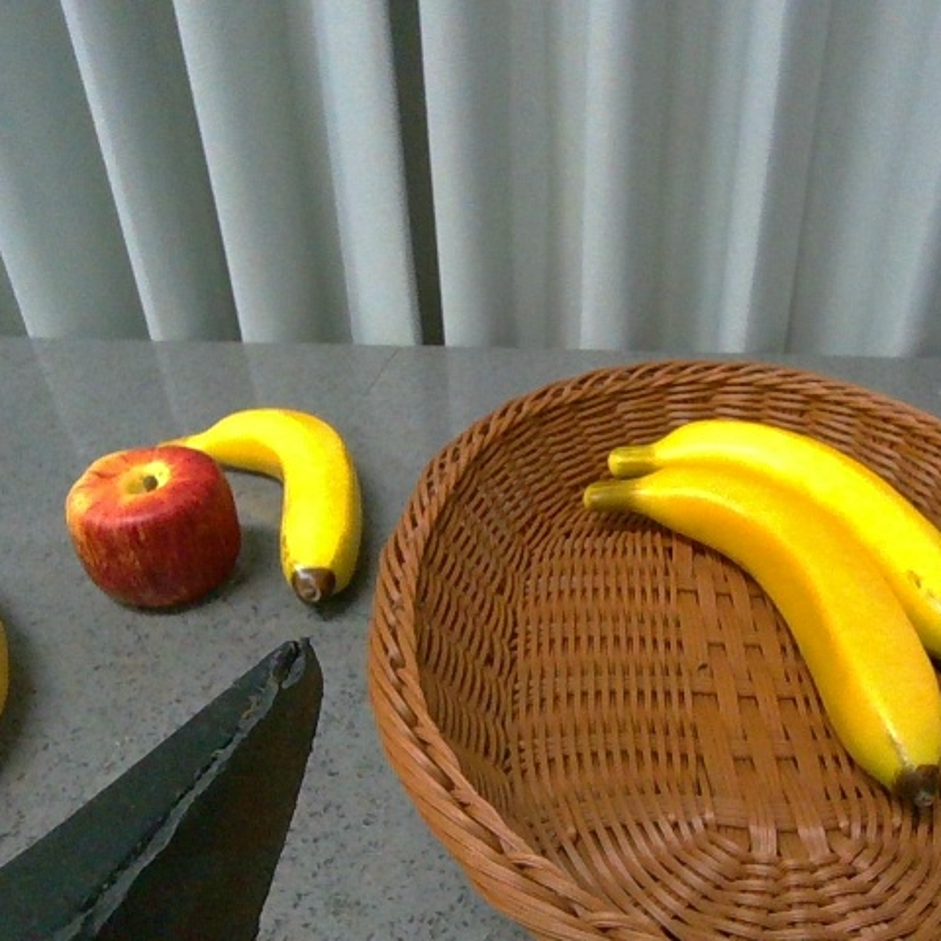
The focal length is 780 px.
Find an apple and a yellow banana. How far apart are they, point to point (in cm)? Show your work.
Apple: at (151, 514), depth ≈ 33.2 cm
Yellow banana: at (936, 587), depth ≈ 30.0 cm
Difference in the image plane ≈ 32.0 cm
Depth difference = 33.2 - 30.0 = 3.2 cm
Total distance = √(difference in the image plane² + depth difference²) = √(32.0² + 3.2²) = 32.2 cm
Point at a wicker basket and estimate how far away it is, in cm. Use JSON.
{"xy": [600, 720], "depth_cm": 28.5}
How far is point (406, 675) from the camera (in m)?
0.231
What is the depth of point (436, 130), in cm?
56.9
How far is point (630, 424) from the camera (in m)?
0.423
